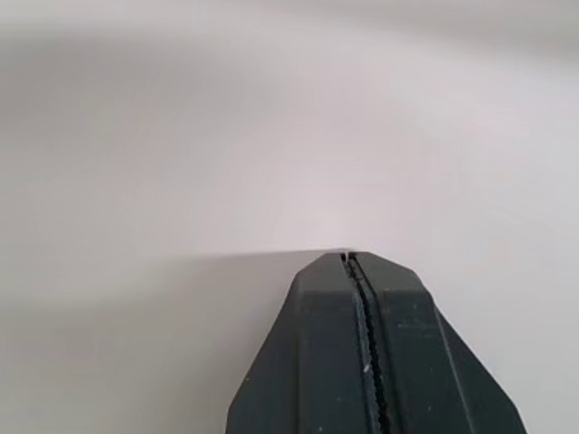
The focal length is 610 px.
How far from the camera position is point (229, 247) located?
101 millimetres

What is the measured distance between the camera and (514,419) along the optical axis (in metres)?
0.064

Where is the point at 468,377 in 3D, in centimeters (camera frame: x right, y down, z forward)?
(2.0, 1.8, 6.7)

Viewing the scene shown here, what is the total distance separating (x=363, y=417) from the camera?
2.42 inches

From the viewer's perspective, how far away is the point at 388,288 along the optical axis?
0.078 metres

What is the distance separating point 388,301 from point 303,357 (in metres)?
0.014

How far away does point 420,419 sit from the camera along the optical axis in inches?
2.39

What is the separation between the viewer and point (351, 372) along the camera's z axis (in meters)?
0.066

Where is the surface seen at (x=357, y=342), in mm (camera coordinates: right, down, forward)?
(8, 14, 70)

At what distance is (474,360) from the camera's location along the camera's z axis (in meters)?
0.070

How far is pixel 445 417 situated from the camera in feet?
0.200

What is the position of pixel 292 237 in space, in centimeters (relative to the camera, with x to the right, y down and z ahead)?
(0.1, 0.3, 10.3)

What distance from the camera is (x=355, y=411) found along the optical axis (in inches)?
2.44
